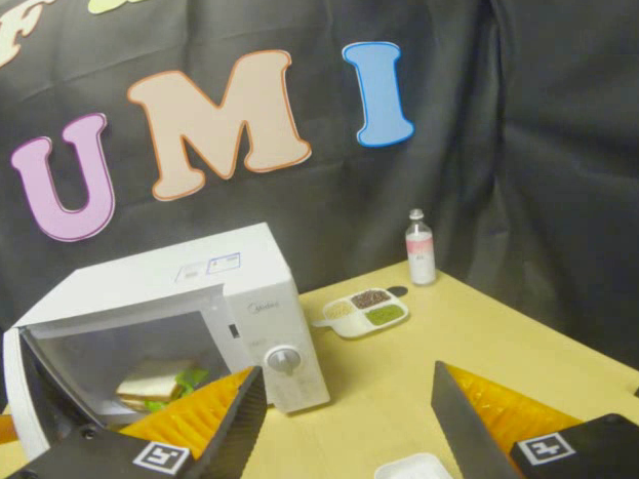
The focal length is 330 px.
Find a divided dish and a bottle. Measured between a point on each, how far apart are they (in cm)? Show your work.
Divided dish: at (363, 311), depth ≈ 68.2 cm
Bottle: at (418, 247), depth ≈ 71.2 cm
Gap in the image plane ≈ 19.7 cm
Depth gap = 71.2 - 68.2 = 3.0 cm
Straight-line distance = √(gap in the image plane² + depth gap²) = √(19.7² + 3.0²) = 19.9 cm
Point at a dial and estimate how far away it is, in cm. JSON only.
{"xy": [283, 359], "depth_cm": 37.0}
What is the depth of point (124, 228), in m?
0.630
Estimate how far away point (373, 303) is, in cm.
70.5
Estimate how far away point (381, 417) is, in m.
0.397
